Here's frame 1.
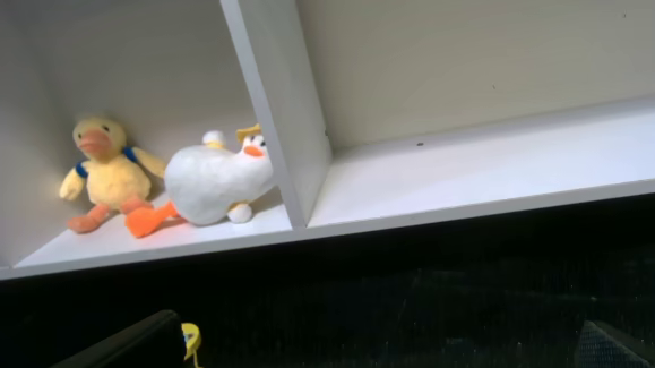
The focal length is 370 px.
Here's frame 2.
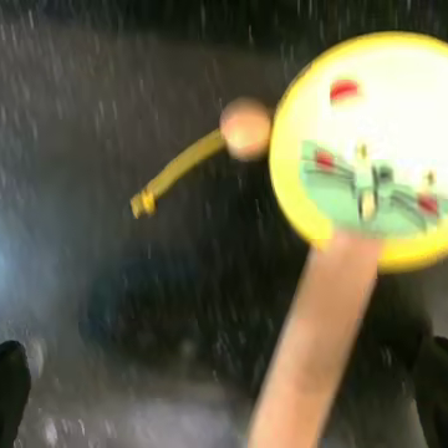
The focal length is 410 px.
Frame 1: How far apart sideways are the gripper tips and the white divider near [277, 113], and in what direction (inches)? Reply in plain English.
Maybe 3 inches left.
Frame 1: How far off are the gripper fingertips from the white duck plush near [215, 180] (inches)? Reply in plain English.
approx 11 inches
